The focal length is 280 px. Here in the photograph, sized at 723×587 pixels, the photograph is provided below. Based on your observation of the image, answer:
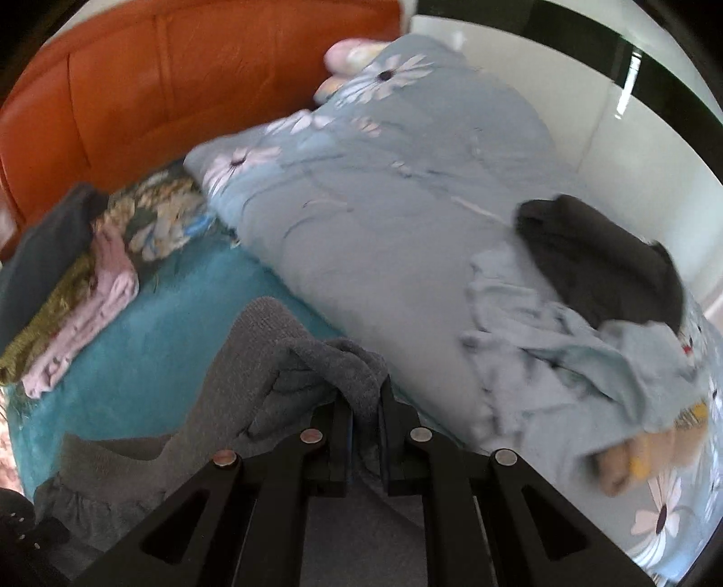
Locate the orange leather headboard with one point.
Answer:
[180,81]

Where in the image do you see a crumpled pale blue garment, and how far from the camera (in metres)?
[564, 342], 0.215 metres

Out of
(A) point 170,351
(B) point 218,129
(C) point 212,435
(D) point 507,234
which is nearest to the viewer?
(C) point 212,435

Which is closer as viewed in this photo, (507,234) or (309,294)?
(309,294)

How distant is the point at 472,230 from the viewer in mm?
400

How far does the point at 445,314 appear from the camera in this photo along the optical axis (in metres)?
0.293

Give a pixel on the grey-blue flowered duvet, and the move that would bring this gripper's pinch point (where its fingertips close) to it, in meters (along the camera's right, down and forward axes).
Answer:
(384, 216), offset (0.039, -0.174, 0.272)

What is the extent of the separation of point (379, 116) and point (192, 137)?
0.594 meters

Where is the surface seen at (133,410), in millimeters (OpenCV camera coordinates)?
(-273, 125, 237)

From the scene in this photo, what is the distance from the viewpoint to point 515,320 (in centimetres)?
26.8

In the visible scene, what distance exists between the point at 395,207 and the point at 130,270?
1.471 ft

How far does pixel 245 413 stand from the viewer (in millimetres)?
102

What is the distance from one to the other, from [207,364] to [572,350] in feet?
1.309

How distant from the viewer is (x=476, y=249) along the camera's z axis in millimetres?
370

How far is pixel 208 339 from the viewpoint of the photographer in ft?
1.009

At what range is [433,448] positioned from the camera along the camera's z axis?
0.069 metres

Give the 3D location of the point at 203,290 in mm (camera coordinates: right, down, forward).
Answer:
(-221, -25, 350)

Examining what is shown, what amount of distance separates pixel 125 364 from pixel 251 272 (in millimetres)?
229

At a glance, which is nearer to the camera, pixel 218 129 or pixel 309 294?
pixel 309 294

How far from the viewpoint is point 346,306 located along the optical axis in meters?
0.293
